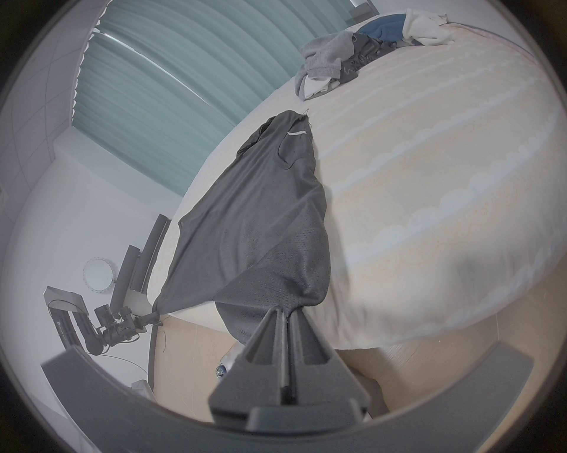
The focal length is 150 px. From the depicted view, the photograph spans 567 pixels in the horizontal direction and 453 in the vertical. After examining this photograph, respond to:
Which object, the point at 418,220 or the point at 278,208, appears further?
the point at 278,208

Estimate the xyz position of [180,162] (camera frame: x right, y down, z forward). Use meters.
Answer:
(-1.548, -0.969, 1.946)

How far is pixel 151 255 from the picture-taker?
1.703 meters

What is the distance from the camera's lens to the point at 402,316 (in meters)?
0.078

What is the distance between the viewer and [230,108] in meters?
1.371

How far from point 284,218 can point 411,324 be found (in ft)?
0.486

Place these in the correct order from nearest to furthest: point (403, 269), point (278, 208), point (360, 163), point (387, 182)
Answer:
point (403, 269) → point (387, 182) → point (360, 163) → point (278, 208)

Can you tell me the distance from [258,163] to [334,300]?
0.890ft

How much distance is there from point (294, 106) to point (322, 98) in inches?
4.81

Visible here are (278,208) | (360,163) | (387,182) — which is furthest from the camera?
(278,208)

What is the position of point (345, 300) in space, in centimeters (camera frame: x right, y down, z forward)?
(4.8, 5.7, 10.5)

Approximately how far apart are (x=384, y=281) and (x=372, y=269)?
0.040 ft

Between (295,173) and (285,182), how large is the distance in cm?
1.9

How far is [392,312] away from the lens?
8.2cm

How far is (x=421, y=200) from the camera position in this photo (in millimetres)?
92

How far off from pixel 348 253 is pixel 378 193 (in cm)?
6.0

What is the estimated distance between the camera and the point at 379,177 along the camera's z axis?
0.126 meters

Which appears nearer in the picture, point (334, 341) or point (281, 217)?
point (334, 341)

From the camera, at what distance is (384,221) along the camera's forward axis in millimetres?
108

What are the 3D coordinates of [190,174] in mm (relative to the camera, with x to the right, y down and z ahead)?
(-1490, -831, 2163)

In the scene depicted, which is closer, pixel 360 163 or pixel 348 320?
pixel 348 320

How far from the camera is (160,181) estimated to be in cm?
217.5

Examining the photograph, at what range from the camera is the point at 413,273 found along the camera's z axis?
0.080 meters
